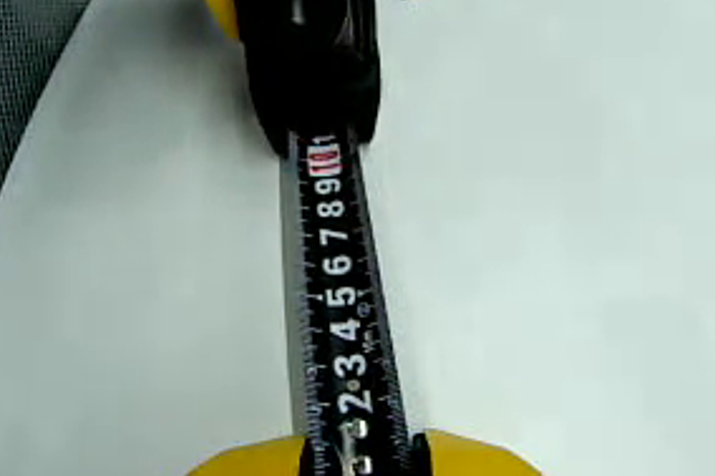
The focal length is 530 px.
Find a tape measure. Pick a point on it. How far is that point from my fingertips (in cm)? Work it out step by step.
Where the fingertips would meet: at (381, 417), depth ≈ 12.5 cm
Tape measure: at (356, 429), depth ≈ 11.6 cm
Forward = object depth - fingertip depth = 11.6 - 12.5 = -0.9 cm
Right of the fingertips ≈ -0.6 cm
Down from the fingertips ≈ -0.1 cm
Total distance = sqrt(forward^2 + right^2 + down^2) = sqrt((-0.9)^2 + (-0.6)^2 + (-0.1)^2) = 1.1 cm
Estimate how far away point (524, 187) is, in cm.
17.9
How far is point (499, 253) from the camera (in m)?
0.162
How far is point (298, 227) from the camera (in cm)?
15.7
